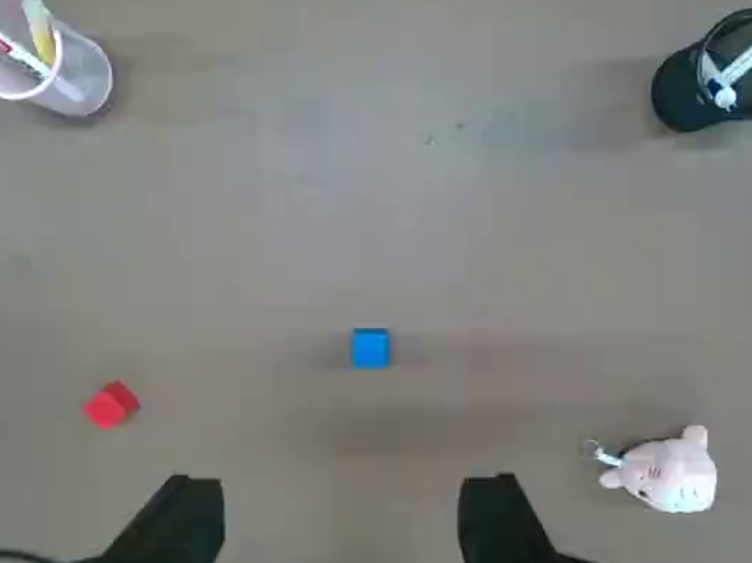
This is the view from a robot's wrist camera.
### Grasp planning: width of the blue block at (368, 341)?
4.0 centimeters.

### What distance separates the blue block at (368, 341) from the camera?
58.4 centimeters.

